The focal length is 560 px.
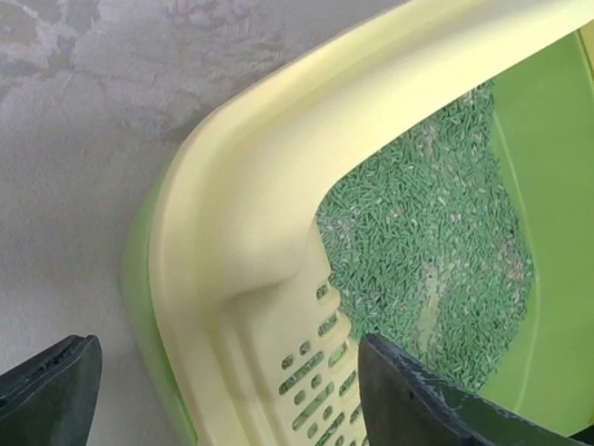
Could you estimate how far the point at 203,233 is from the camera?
156 millimetres

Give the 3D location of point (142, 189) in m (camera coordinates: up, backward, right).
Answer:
(0.015, -0.254, -0.072)

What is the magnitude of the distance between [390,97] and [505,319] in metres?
0.302

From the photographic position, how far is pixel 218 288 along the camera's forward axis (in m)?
0.154

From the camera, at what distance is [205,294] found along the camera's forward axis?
0.153 m

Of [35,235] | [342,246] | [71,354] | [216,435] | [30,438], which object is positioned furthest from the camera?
[342,246]

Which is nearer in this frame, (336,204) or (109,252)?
(109,252)

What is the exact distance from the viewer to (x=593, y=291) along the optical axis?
16.77 inches

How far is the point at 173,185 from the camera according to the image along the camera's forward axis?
15.6 centimetres

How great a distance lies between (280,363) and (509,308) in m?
0.325

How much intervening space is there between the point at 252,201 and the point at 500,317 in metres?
0.332

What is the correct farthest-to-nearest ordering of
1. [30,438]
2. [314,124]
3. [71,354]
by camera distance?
[314,124] → [71,354] → [30,438]

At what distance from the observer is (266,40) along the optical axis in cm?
30.8

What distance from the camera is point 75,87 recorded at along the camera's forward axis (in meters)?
0.236

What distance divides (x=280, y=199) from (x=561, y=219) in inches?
13.69

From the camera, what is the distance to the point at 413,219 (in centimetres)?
37.0

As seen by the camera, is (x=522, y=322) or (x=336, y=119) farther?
(x=522, y=322)

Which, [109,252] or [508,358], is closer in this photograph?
[109,252]

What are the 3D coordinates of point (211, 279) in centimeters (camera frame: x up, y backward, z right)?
(-1.6, -15.4, -2.4)

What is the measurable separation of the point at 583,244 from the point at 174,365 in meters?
0.381

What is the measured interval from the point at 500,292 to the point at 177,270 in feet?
1.138

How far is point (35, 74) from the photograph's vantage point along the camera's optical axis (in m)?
0.225

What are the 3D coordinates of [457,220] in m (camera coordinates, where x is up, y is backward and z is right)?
(0.001, -0.408, 0.114)
